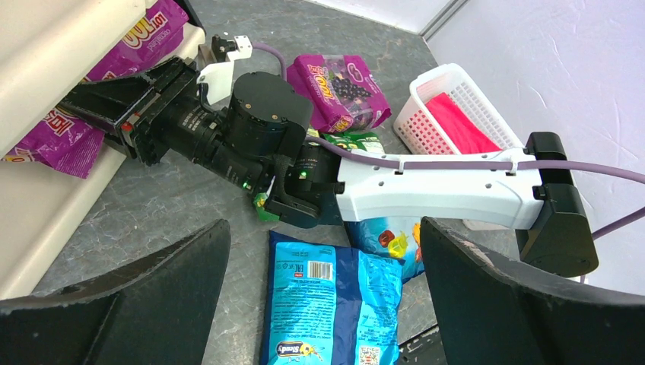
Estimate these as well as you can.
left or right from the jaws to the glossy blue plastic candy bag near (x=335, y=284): right
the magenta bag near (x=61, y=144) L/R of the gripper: left
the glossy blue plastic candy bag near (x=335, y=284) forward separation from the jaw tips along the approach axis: 7.9 cm
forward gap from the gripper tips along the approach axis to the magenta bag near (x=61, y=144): 13.4 cm
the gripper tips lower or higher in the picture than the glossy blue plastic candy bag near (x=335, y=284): higher
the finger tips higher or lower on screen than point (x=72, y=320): higher
